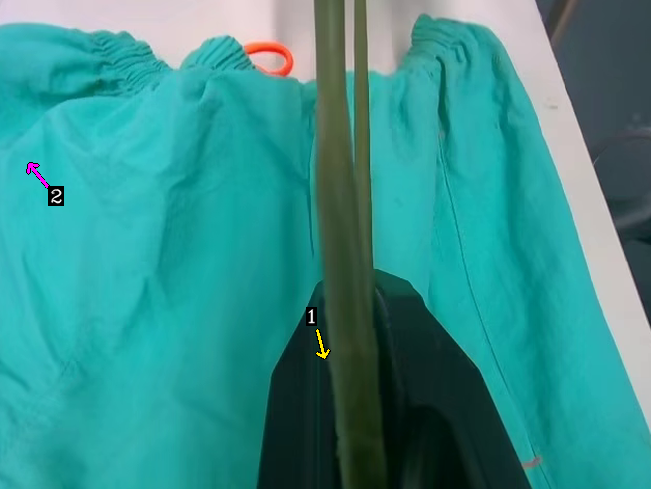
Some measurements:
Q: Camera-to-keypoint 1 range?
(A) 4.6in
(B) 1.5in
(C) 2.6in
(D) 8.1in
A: (C)
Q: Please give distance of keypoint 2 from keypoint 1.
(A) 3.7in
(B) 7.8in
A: (B)
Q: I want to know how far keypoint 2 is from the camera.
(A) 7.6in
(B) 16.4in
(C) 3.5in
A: (A)
